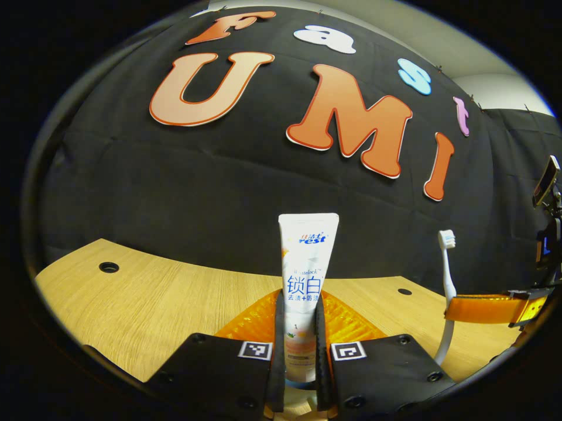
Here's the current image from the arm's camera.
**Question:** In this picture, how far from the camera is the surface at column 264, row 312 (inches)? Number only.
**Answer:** 4.2

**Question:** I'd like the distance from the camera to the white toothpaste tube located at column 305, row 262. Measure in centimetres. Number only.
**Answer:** 11.8

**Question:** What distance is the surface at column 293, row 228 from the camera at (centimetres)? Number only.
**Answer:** 12.0

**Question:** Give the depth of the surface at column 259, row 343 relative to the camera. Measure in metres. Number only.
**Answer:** 0.069

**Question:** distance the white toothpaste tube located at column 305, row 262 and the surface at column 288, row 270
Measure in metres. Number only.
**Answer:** 0.013

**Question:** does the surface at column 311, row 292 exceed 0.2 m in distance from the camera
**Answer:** No.

